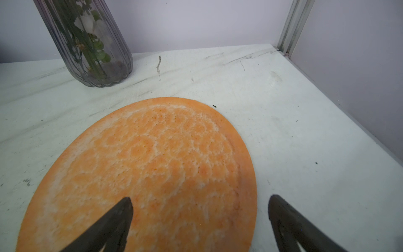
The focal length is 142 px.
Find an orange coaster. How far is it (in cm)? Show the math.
Location: (152, 163)
Endpoints: (46, 174), (254, 174)
Span in pixels = 254 - 46 = 208 px
Actual span ≈ 21.8 cm
Depth = focal length · actual span / span in pixels = 142 · 21.8 / 208 = 14.9 cm
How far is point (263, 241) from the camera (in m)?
0.12
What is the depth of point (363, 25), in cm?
21.8
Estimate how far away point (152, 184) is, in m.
0.14
